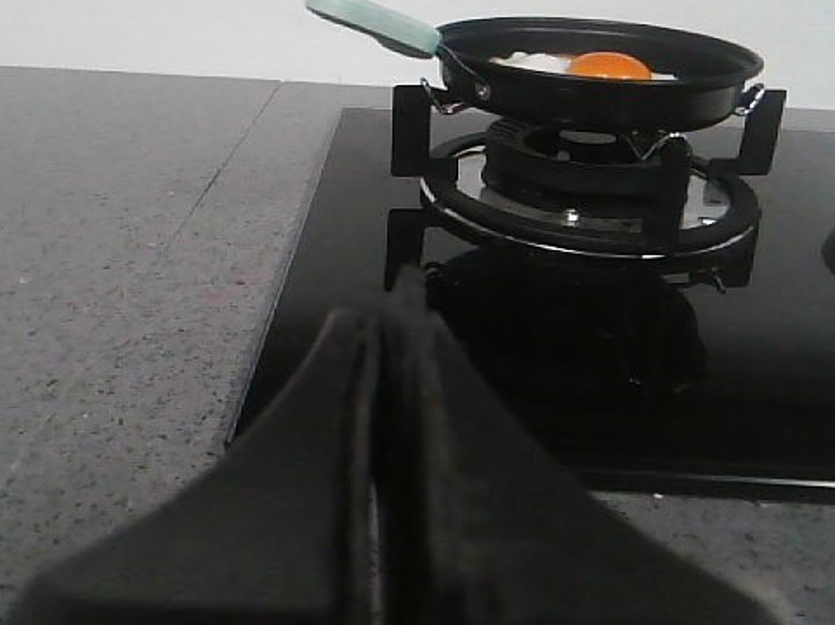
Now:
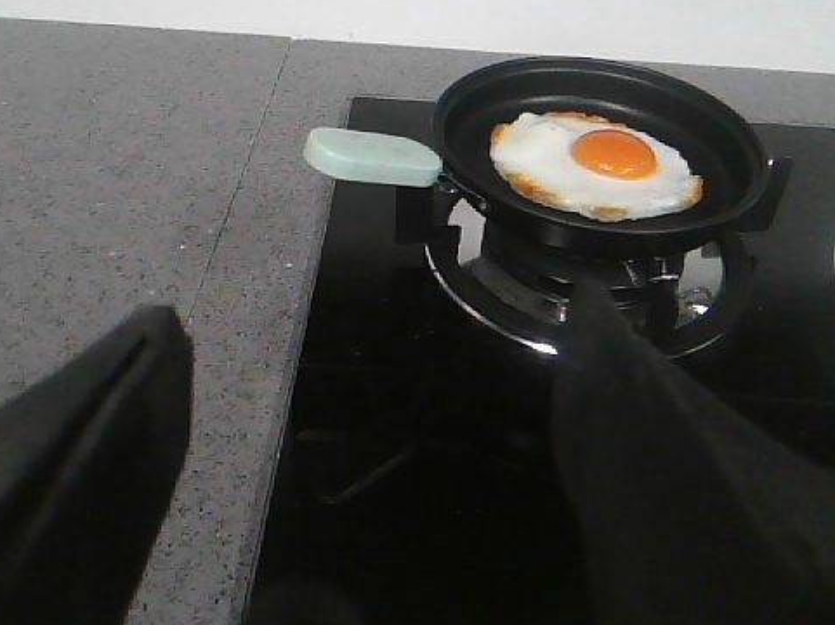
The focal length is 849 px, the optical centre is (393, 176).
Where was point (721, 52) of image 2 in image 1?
hidden
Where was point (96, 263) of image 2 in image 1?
[78, 201]
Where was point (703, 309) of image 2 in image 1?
[714, 222]
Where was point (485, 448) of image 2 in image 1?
[498, 313]
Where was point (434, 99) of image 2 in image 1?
hidden
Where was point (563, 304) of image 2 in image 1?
[569, 213]
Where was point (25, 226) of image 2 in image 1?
[5, 179]
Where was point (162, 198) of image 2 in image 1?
[149, 165]
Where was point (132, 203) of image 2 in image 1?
[118, 168]
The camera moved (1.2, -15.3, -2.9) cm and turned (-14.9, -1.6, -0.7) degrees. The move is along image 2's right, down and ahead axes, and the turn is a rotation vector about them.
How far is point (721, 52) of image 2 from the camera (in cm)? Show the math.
In image 1: hidden, so can't triangulate
Depth by eye ≈ 70.4 cm
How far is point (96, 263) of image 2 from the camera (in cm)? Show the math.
In image 1: (78, 201)
Lens distortion: small
Corrected for the turn = (78, 201) rotated by (14.9, 1.6, 0.7) degrees = (98, -26)
Parallax in y = -26 - 263 = -289 px
Pixels from centre = -26 - 176 = -202 px
Depth = (focal length * move down - pixels from centre * move ahead) / parallax = (849 * (-15.3) - (-202) * (-2.9)) / (-289) = (-12989.7 - 585.8) / (-289) = -13575.5 / (-289) = 47.0 cm
